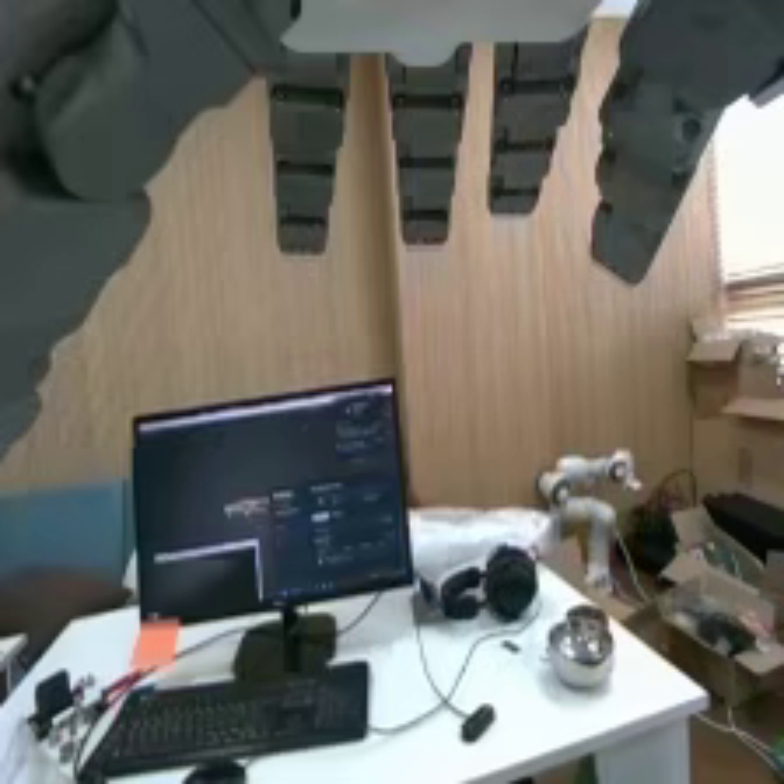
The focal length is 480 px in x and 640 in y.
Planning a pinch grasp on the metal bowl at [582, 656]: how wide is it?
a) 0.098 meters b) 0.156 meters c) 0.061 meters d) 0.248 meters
a
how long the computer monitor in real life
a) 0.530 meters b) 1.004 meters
a
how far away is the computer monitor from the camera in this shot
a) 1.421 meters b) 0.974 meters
b
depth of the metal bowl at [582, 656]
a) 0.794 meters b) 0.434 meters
a
